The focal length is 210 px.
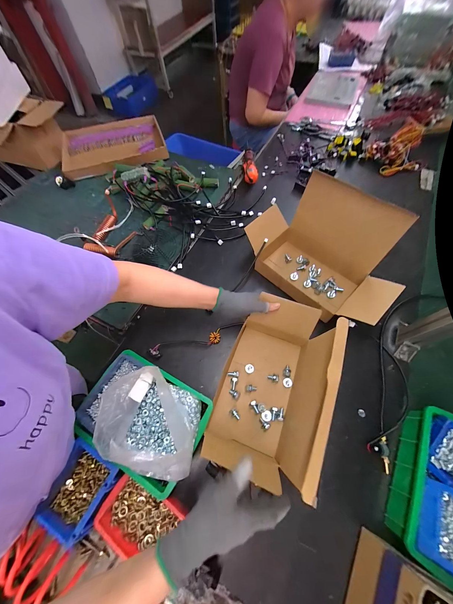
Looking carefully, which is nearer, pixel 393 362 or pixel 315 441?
pixel 315 441

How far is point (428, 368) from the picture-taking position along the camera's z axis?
1.678ft

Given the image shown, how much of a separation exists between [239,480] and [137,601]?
14.5cm

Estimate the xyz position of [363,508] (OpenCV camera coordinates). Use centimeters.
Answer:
(26.2, 39.6, 39.5)

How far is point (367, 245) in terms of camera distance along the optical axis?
519 mm

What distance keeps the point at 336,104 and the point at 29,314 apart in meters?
1.645

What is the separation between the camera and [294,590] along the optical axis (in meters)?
0.354

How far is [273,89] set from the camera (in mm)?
1259

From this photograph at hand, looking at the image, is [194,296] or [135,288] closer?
[135,288]

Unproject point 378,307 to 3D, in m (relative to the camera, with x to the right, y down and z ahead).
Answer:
(0.347, 0.013, 0.472)

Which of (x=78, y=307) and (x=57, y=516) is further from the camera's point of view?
(x=57, y=516)

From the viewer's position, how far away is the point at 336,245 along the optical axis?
1.923 ft

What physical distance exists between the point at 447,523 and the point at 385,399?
0.200m

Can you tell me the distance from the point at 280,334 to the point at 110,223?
0.659 meters

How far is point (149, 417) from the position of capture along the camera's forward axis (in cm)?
41.7

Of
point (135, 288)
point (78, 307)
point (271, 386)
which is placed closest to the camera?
point (78, 307)

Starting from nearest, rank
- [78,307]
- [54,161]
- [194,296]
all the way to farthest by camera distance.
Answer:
1. [78,307]
2. [194,296]
3. [54,161]

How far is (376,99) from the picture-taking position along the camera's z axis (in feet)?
4.099

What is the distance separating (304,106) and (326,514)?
5.537ft

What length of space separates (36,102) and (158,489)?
1.698 metres

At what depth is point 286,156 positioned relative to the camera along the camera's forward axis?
2.953ft

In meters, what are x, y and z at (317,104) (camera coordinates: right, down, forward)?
(0.504, -1.094, 1.155)

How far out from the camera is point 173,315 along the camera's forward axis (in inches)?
23.47
